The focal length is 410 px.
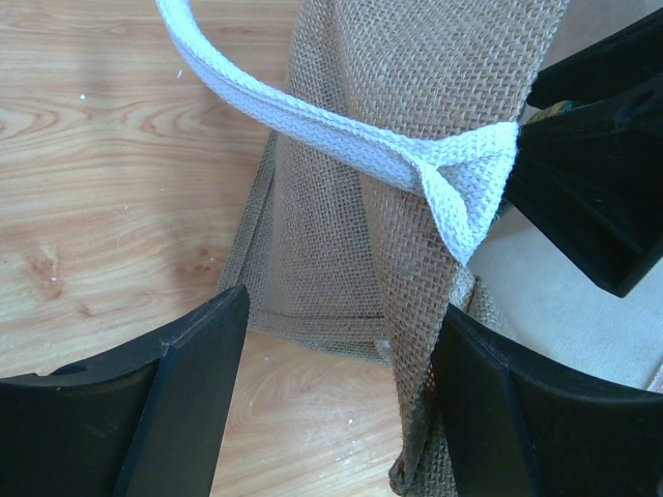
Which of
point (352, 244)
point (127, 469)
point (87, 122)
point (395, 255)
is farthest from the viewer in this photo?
point (87, 122)

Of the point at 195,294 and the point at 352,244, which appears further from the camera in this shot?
the point at 195,294

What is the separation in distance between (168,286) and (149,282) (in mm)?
12

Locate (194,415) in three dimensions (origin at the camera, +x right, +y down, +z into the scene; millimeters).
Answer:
(-35, 40, 98)

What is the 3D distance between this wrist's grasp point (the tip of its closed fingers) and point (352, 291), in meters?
0.015

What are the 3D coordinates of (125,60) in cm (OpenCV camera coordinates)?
(-14.5, -13.1, 27.4)

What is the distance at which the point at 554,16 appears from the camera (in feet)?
0.309

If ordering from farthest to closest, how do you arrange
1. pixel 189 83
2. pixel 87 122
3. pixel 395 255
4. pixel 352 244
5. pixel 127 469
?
pixel 189 83, pixel 87 122, pixel 352 244, pixel 395 255, pixel 127 469

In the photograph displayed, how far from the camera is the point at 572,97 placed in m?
0.172

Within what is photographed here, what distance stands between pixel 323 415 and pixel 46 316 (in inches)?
7.31

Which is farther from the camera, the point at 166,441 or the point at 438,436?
the point at 438,436

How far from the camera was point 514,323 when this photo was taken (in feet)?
0.750

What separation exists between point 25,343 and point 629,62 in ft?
1.065

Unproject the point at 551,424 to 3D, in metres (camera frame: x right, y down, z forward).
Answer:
(0.033, 0.027, 0.062)

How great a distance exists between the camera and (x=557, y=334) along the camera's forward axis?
215mm

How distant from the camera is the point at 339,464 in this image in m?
0.281

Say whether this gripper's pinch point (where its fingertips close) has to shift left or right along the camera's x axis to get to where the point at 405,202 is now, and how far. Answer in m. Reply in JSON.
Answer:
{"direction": "right", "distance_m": 0.020}

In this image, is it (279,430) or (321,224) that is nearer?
(321,224)

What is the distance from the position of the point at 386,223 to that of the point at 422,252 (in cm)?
1.6

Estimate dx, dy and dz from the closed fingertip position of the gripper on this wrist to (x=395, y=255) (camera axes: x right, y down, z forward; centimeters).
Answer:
(1.8, -1.8, -3.0)

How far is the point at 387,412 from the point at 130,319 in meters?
0.191

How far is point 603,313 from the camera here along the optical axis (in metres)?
0.206

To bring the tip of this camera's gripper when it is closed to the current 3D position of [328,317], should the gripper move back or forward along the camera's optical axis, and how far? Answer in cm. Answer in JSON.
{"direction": "forward", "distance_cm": 2.5}

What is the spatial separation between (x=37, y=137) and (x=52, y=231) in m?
0.060

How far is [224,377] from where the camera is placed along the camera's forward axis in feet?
0.400

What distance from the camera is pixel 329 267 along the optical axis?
0.557 ft

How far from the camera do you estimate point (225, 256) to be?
277 mm
